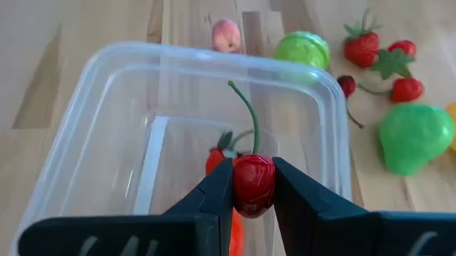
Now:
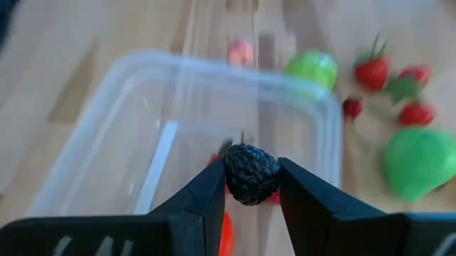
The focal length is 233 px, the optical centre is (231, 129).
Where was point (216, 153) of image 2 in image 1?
[215, 146]
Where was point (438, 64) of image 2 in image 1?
[422, 35]
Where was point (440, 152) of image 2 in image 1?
[435, 126]
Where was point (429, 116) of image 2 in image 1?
[419, 90]
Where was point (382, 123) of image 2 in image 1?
[374, 99]
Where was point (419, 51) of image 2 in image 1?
[403, 23]
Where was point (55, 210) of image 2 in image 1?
hidden
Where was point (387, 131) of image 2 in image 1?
[380, 107]
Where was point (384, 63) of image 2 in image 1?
[374, 38]
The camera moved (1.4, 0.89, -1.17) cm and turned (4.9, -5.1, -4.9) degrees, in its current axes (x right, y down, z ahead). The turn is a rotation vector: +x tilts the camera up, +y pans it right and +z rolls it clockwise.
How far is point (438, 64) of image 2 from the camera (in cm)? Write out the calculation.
In image 1: (422, 35)
Lens distortion: small
Without the rotation = (422, 35) rotated by (-4.9, 5.1, 4.9) degrees = (460, 69)
Shift in x = 460 - 438 = 22 px
Pixels from centre = 460 - 231 = 229 px
Depth = (focal length * move right - pixels from centre * move ahead) / shift = (233 * 1.4 - 229 * (-1.17)) / 22 = (326.2 - (-267.93)) / 22 = 594.13 / 22 = 27.0 cm
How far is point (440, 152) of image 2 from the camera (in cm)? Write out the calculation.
In image 1: (435, 126)
Lens distortion: small
Without the rotation = (435, 126) rotated by (-4.9, 5.1, 4.9) degrees = (475, 167)
Shift in x = 475 - 440 = 35 px
Pixels from centre = 475 - 231 = 244 px
Depth = (focal length * move right - pixels from centre * move ahead) / shift = (233 * 1.4 - 244 * (-1.17)) / 35 = (326.2 - (-285.48)) / 35 = 611.68 / 35 = 17.5 cm
